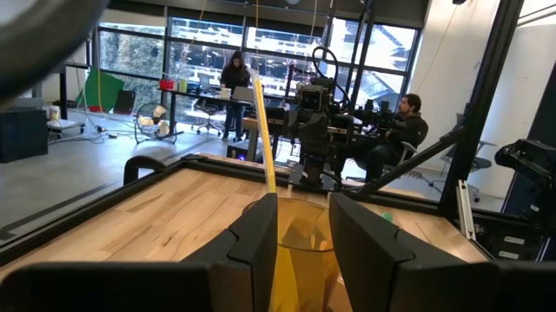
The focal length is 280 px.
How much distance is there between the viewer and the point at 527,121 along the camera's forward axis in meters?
3.33

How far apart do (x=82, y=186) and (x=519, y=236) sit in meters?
2.95

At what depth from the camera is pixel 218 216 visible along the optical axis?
0.56m

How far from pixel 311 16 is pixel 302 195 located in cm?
450.8

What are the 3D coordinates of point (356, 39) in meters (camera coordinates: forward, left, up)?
(4.490, -1.230, 1.919)

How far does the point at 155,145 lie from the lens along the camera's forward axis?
4.00m

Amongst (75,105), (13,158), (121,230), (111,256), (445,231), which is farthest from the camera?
(75,105)

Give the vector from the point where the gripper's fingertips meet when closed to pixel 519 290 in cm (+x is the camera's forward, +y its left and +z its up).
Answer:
(-7.4, -2.1, 0.2)

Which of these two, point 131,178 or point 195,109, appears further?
point 195,109

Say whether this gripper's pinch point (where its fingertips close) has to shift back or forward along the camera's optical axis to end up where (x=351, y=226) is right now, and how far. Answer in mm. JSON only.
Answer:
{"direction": "back", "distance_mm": 27}

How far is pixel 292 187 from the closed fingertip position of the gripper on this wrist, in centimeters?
66.7

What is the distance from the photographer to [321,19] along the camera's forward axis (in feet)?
14.84

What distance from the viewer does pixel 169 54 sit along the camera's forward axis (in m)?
4.67

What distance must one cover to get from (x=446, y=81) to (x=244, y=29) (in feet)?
10.54

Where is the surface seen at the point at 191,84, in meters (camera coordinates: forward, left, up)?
(4.494, 1.414, 1.193)

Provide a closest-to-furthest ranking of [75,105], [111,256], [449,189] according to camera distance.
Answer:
[111,256] → [449,189] → [75,105]

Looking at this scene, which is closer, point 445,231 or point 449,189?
point 445,231

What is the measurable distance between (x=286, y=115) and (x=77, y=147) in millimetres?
3823

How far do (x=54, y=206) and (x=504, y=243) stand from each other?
2.64 meters

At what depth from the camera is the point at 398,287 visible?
0.06m

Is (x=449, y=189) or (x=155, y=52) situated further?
(x=155, y=52)

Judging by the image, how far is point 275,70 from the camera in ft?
15.32

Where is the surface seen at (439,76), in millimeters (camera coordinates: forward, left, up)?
(4136, -2360, 1220)

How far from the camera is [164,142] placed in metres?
4.20

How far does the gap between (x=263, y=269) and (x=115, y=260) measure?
394 mm

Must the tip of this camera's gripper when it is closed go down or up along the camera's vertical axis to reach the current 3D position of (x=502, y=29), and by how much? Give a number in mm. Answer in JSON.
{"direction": "up", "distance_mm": 312}

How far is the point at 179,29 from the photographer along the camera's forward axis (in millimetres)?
4620
